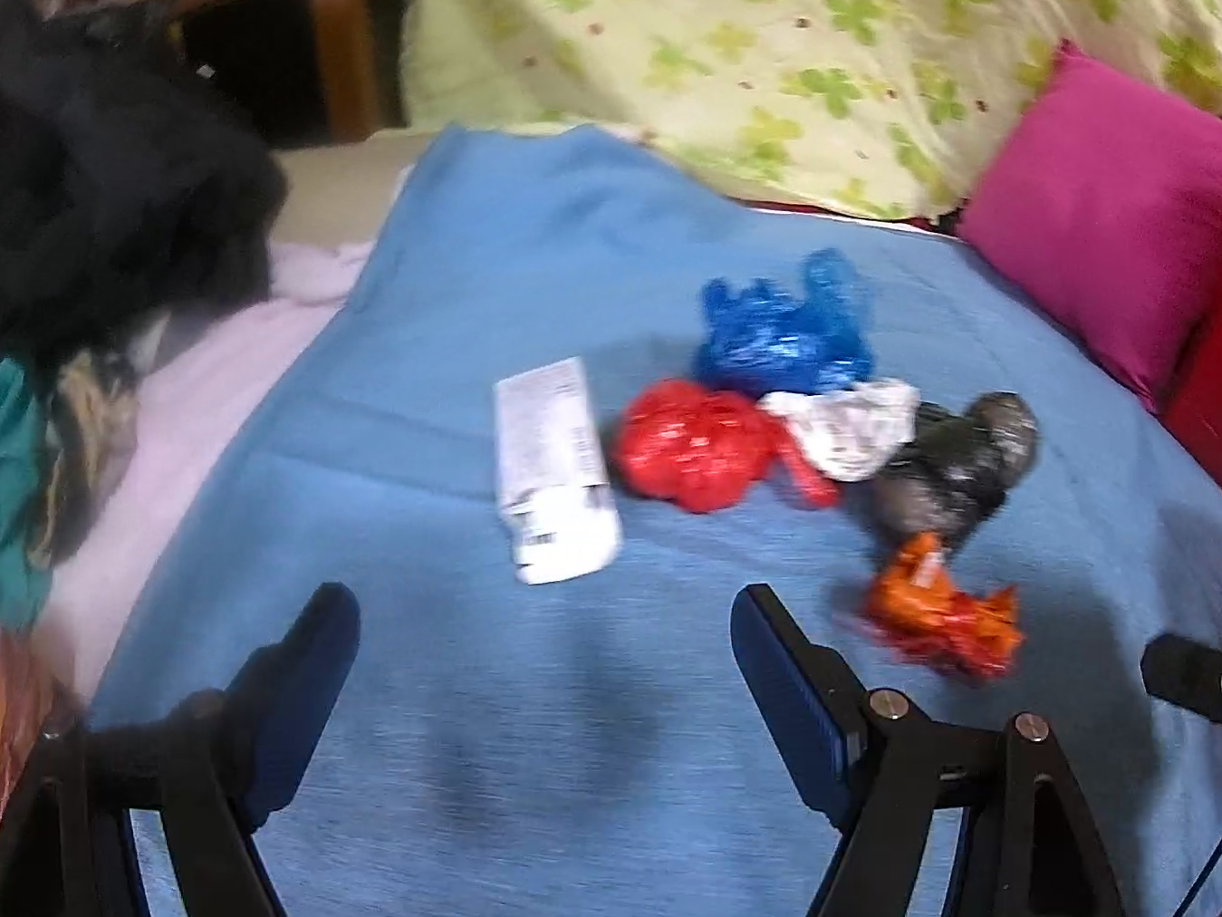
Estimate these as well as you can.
Input: If this image were projected onto a thin translucent screen, which side of the orange wrapper would the flat white packet at (556,469) seem to be on, left or right, to someone standing beside the projector?
Output: left
Input: Tracing a straight line with your finger from the orange wrapper toward the flat white packet at (556,469), do you move right or left?
Output: left
Input: Were the photo printed and hung upside down on a wall, which of the orange wrapper or the flat white packet at (556,469) would be seen nearer the floor?
Output: the flat white packet
